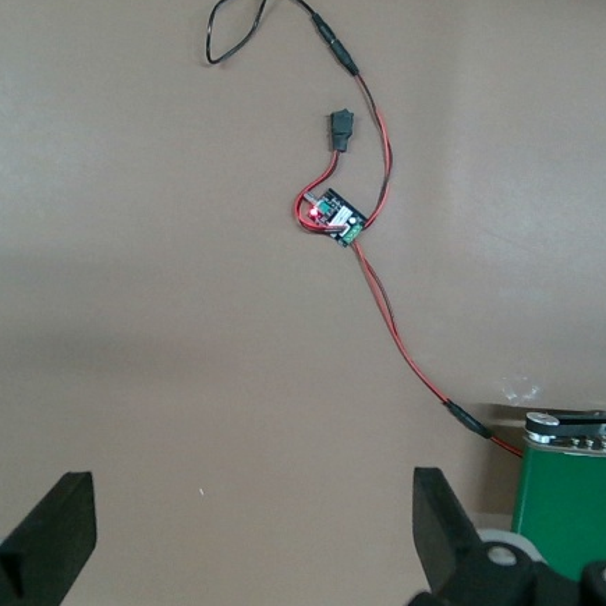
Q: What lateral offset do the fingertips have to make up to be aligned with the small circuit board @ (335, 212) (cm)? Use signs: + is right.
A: 5.2
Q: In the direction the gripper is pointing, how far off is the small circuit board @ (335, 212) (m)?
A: 0.365
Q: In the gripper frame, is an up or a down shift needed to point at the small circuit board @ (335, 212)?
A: up
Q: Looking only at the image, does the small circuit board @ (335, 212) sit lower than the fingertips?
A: no
